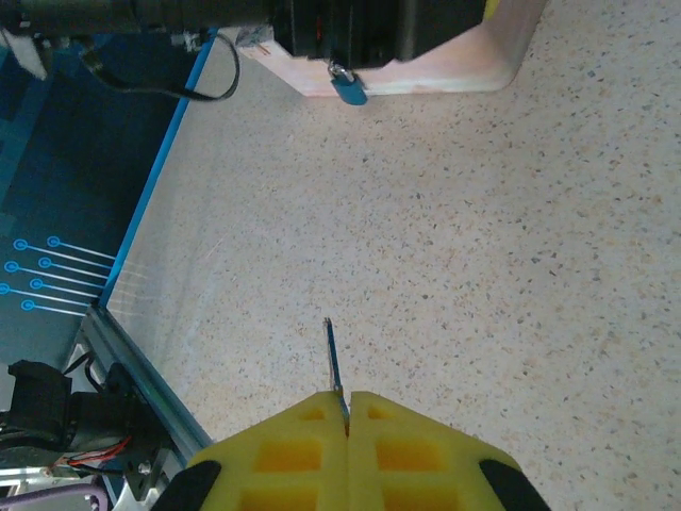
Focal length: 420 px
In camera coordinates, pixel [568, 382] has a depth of 0.201 m.
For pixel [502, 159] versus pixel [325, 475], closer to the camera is pixel [325, 475].
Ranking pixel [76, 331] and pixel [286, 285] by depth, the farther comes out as pixel [76, 331].
